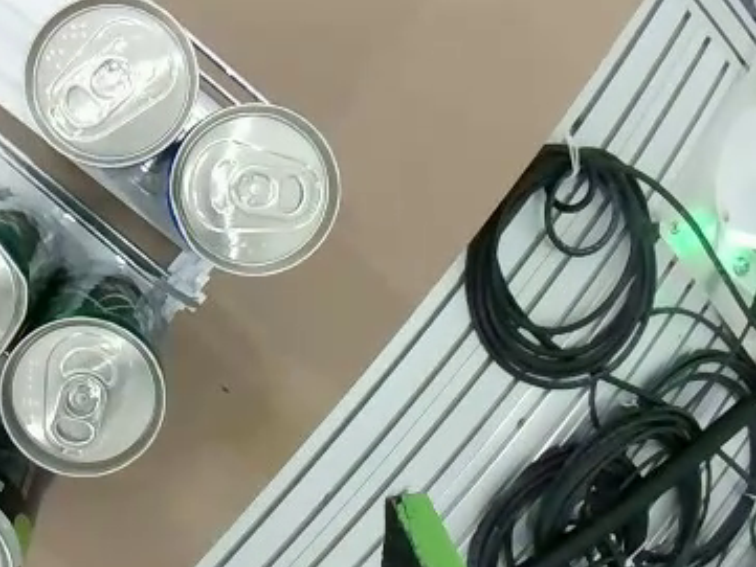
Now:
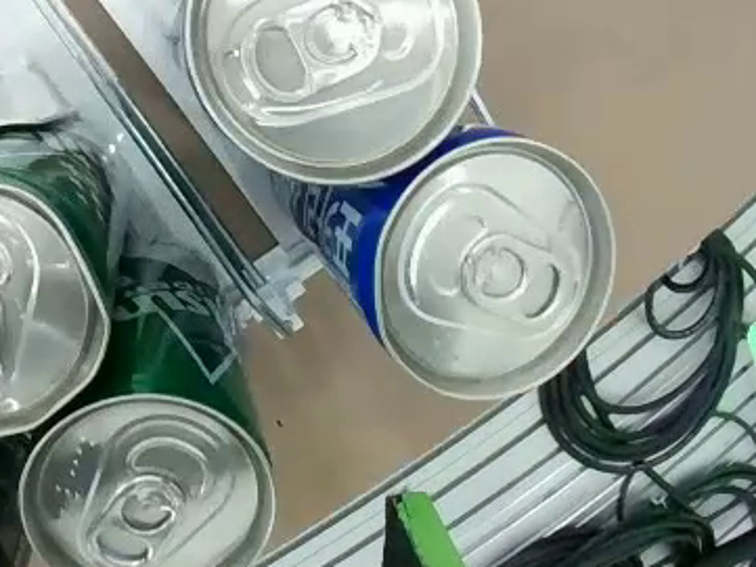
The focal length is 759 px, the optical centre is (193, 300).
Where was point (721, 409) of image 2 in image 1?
[661, 305]
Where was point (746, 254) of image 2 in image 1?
[635, 163]
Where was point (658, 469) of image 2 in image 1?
[618, 374]
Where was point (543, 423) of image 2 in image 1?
[491, 361]
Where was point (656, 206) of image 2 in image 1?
[483, 137]
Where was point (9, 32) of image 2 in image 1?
out of view
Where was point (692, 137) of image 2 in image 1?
[496, 73]
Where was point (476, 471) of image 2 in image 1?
[447, 419]
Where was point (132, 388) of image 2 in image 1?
[52, 321]
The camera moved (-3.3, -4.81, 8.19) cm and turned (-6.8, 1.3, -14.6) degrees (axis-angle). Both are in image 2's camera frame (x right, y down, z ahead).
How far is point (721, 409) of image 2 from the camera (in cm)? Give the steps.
Match in image 1: (661, 305)
Lens distortion: too large to triangulate
Depth ≈ 48.1 cm
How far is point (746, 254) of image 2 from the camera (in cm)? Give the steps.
Match in image 1: (635, 163)
Lens distortion: too large to triangulate
Depth ≈ 44.1 cm
